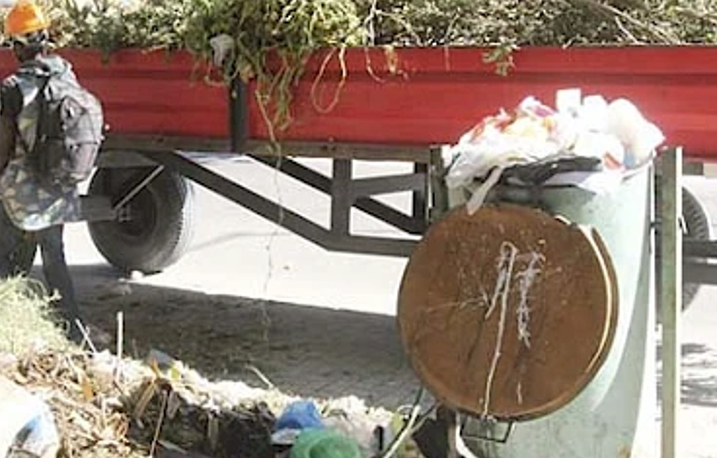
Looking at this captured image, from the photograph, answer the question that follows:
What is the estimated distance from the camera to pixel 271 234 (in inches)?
416

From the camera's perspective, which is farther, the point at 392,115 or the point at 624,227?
the point at 392,115

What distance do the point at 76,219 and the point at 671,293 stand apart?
358 cm

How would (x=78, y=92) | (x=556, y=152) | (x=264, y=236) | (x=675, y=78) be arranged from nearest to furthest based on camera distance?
(x=556, y=152) < (x=675, y=78) < (x=78, y=92) < (x=264, y=236)

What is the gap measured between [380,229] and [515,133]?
7.19 metres

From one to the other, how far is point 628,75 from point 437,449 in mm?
1947

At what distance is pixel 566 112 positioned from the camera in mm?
3853

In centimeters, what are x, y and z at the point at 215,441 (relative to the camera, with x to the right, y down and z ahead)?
(-53, 78, 440)

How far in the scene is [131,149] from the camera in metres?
6.99

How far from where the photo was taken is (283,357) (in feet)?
21.6

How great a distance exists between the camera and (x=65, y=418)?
13.6 feet

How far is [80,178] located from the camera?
20.7ft

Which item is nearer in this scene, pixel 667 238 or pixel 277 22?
pixel 667 238

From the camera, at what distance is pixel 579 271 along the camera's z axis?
3.57 meters

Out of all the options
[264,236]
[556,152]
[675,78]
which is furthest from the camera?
[264,236]

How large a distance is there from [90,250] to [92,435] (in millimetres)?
5854

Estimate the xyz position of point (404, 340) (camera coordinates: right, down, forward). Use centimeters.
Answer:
(15, 36, 386)

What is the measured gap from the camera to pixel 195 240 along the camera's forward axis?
10.1 meters

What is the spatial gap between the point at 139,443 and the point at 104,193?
146 inches

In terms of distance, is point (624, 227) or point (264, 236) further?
point (264, 236)

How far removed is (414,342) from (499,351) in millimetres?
299

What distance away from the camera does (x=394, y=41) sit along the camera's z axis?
5.89 metres

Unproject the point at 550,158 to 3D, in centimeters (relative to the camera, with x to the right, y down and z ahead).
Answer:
(57, -21, 364)
